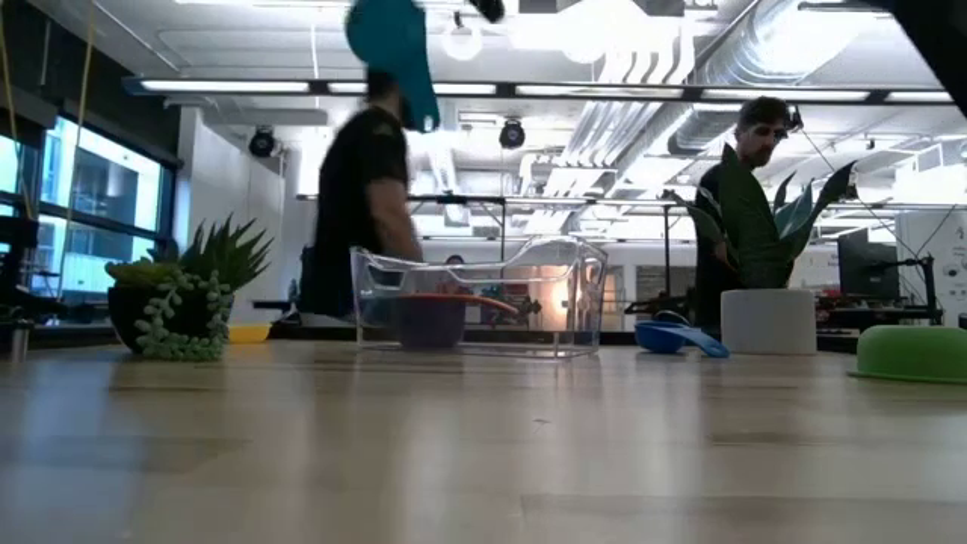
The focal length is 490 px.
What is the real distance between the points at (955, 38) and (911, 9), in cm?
4.2
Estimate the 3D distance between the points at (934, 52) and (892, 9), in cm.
5.0
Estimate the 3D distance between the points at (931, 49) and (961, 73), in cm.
3.1
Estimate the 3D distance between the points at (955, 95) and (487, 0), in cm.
41.3
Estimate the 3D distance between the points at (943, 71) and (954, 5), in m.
0.050
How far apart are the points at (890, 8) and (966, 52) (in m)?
0.071
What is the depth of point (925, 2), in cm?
38.8
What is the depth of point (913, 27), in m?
0.407
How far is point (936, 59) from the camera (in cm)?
40.2
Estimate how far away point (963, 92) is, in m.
0.395
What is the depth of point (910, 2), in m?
0.399
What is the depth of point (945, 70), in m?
0.399
